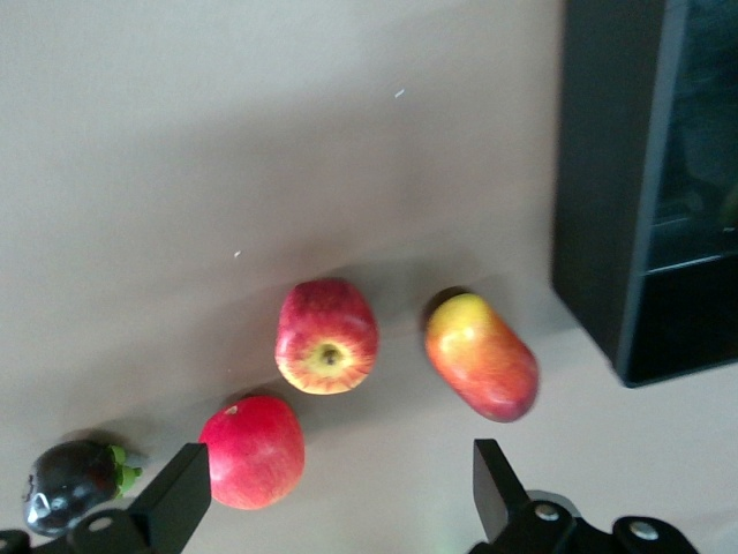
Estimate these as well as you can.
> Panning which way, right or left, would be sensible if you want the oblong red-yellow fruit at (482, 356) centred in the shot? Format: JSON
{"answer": "right"}
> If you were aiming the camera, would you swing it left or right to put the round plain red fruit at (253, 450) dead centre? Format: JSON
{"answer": "left"}
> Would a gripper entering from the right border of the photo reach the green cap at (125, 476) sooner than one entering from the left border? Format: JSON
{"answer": "no"}
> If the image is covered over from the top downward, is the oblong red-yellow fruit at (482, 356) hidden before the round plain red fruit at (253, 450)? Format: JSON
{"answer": "yes"}
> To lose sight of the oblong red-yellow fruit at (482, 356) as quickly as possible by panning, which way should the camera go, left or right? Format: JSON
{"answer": "left"}
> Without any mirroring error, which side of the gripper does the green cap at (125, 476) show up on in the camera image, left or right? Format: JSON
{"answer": "left"}
